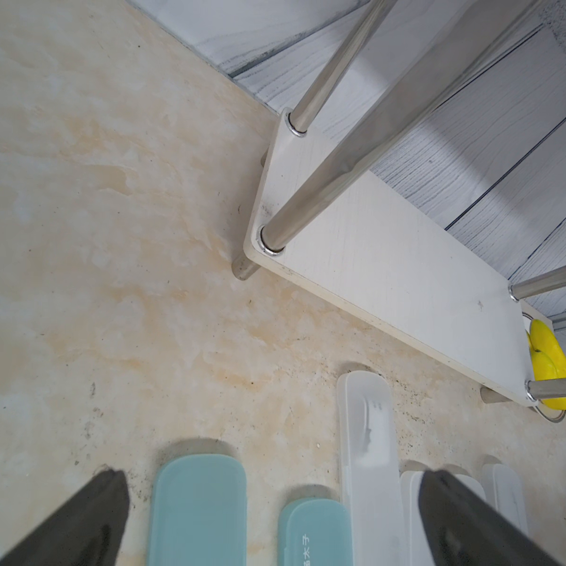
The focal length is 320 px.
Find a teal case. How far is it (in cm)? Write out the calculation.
Position in the image: (198, 515)
Edge pixels: (151, 510), (245, 510)
Apparent span = 245 - 151 = 94 px
True span ≈ 7.4 cm
Distance = focal length × true span / apparent span = 320 × 7.4 / 94 = 25.2 cm
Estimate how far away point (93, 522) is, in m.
0.077
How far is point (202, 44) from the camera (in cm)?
41.1
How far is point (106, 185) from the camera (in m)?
0.294
